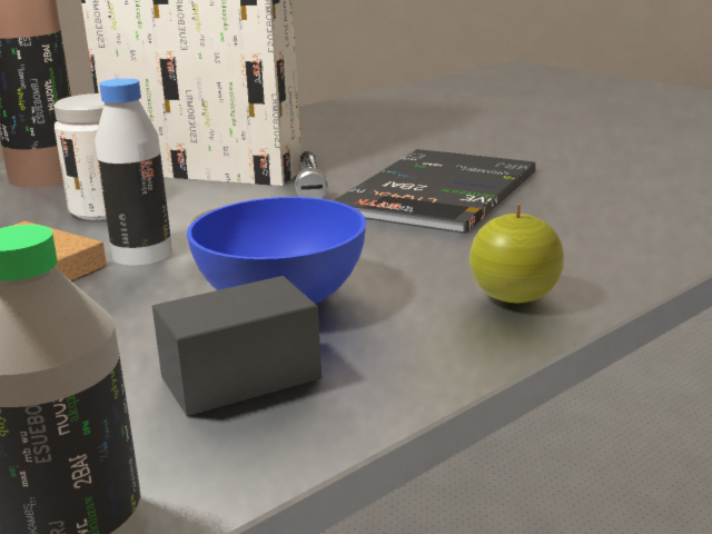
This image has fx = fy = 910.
Depth of the block seen at (237,344) from the viewer in cm?
Roughly 52.2 cm

Give the depth of the bowl seen at (278,238) relative to the camera. Answer in cm.
Roughly 70.8 cm

What's the depth to the bottle seen at (43,396) in cm?
Roughly 37.0 cm

distance from the bottle seen at (43,396) to the block seen at (237,344) in cm?
Roughly 16.3 cm

I need to know which of the bolt seen at (310,178) and the point at (325,108) is farther from the camera.
The point at (325,108)

